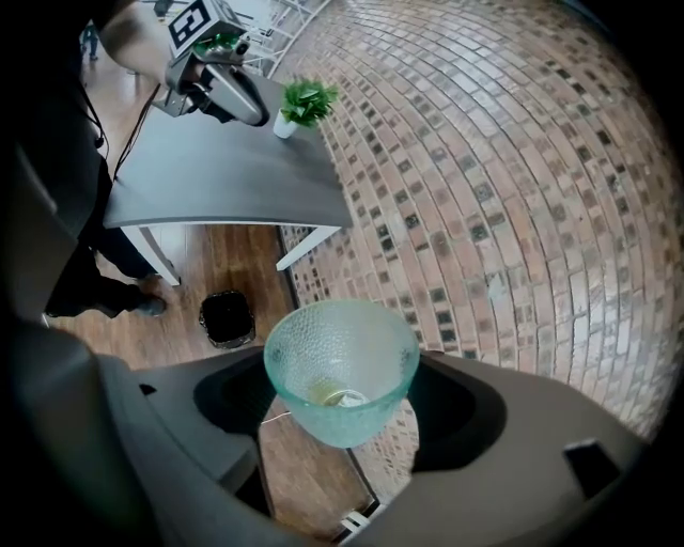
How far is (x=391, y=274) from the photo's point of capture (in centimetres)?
59.0

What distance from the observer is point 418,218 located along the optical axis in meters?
0.493

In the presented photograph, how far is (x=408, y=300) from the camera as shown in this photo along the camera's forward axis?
552 millimetres

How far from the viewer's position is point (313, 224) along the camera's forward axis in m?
0.550

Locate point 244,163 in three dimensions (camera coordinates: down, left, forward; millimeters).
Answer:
(-334, 311, 409)

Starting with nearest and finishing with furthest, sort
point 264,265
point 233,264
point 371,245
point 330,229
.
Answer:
point 371,245 → point 330,229 → point 233,264 → point 264,265

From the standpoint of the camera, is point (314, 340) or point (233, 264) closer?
point (314, 340)

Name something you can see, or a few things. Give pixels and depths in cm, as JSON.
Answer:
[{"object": "cup", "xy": [342, 379], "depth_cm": 10.5}]

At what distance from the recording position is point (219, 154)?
1.169 ft

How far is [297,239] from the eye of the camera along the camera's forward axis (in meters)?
1.049

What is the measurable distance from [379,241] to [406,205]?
0.548 ft

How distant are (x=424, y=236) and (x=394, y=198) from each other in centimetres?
17.8

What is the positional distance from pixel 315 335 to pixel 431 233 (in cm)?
50.4

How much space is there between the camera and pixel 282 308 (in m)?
1.111

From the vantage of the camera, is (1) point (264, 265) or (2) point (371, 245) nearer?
(2) point (371, 245)

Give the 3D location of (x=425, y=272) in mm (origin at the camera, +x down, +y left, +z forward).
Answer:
(11, -275, 499)

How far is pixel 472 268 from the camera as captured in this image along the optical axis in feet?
1.293

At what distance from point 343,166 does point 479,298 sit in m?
0.758
